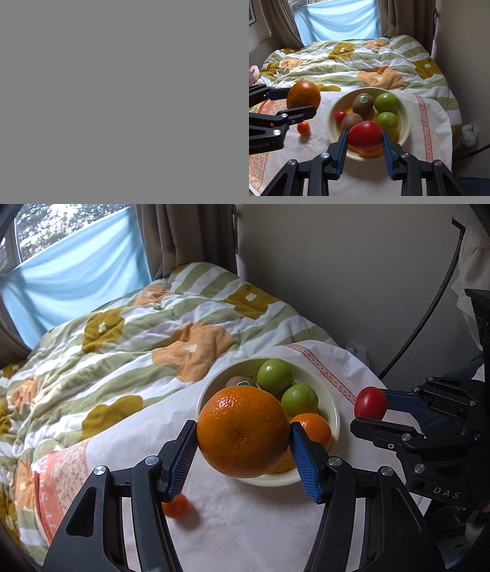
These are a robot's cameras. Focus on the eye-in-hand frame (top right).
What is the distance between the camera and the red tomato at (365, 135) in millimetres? 100 millimetres
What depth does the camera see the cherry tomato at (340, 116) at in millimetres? 263 millimetres
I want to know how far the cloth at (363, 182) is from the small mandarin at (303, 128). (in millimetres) 197 millimetres
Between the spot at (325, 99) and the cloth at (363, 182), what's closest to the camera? The cloth at (363, 182)
